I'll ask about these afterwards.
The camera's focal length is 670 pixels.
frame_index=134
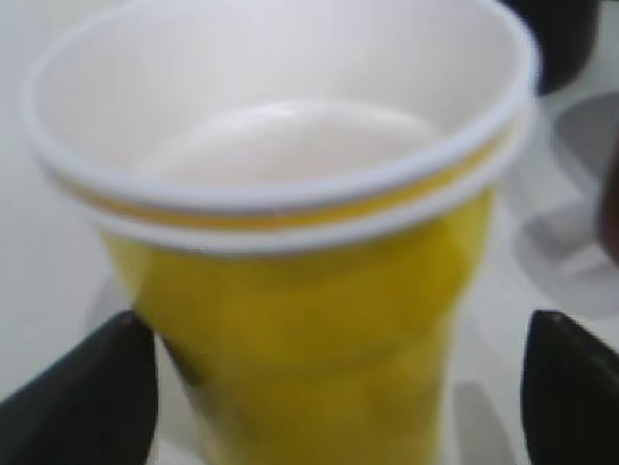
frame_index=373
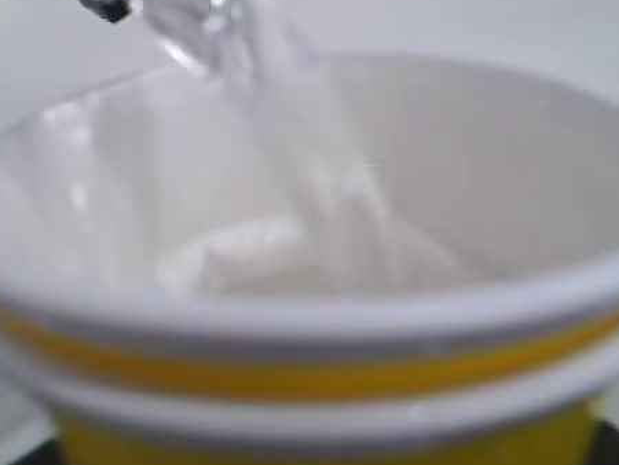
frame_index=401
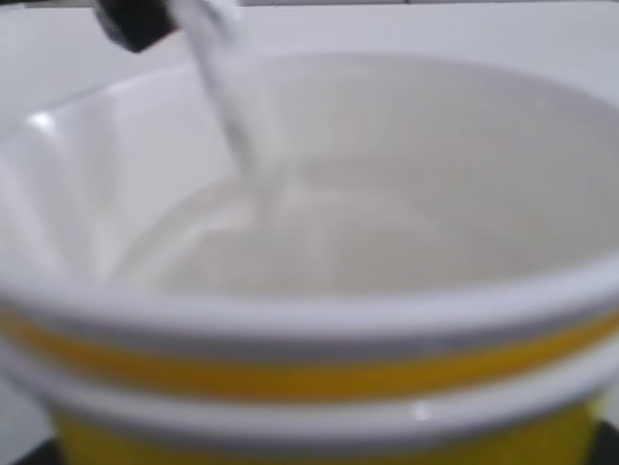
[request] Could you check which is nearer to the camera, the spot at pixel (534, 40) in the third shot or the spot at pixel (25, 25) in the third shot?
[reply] The spot at pixel (534, 40) in the third shot
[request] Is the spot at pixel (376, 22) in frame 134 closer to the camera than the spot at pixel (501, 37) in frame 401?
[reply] Yes
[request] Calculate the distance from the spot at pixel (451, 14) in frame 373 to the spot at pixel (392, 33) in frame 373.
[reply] 5.4 centimeters
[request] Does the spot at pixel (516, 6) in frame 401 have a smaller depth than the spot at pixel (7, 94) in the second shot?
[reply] No
